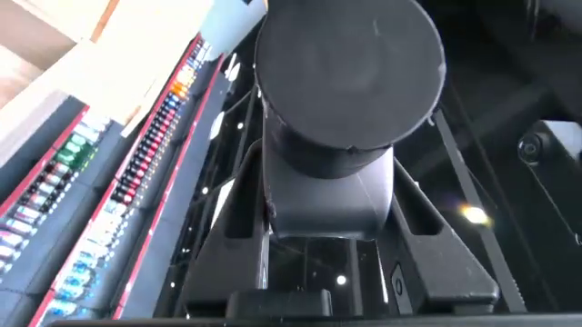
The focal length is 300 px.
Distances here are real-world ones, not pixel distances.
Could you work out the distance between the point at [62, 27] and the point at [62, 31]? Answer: The vector from the point at [62, 27] to the point at [62, 31] has a length of 0.9 cm.
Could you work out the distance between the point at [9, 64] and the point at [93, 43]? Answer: The vector from the point at [9, 64] to the point at [93, 43] has a length of 20.0 cm.
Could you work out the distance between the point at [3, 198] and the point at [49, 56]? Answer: The vector from the point at [3, 198] to the point at [49, 56] has a length of 187.0 cm.
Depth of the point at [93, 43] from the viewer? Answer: The point at [93, 43] has a depth from the camera of 68.3 cm.
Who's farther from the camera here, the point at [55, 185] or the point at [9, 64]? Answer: Between the point at [55, 185] and the point at [9, 64], the more distant from the lens is the point at [55, 185].
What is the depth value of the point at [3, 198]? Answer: The image puts the point at [3, 198] at a depth of 192.4 cm.
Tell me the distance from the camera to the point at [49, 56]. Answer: The estimated depth of the point at [49, 56] from the camera is 69.3 cm.
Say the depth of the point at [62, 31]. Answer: The point at [62, 31] lies at roughly 65.9 cm from the camera.
